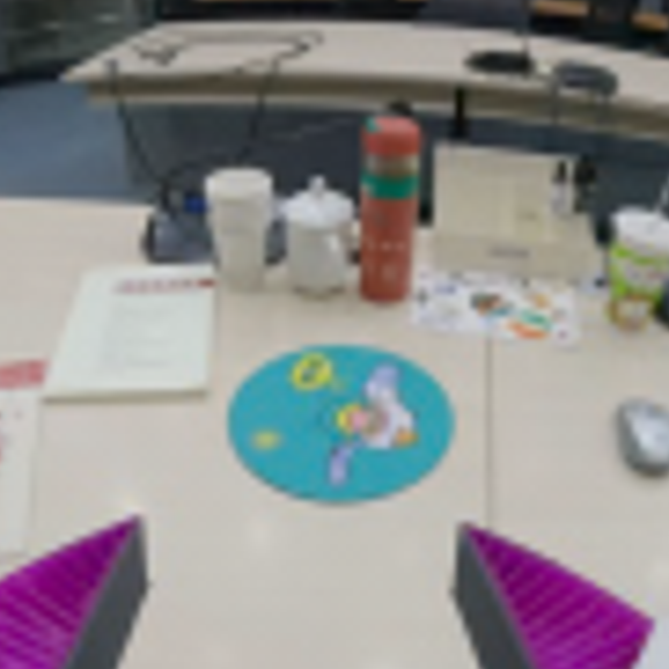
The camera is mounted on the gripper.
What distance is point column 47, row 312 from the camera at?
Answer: 30.6 in
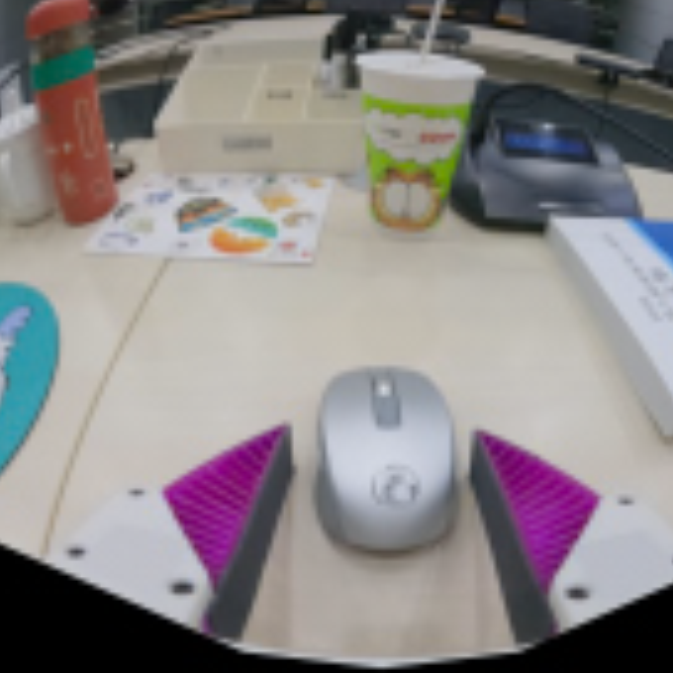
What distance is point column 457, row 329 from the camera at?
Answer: 10.4 in
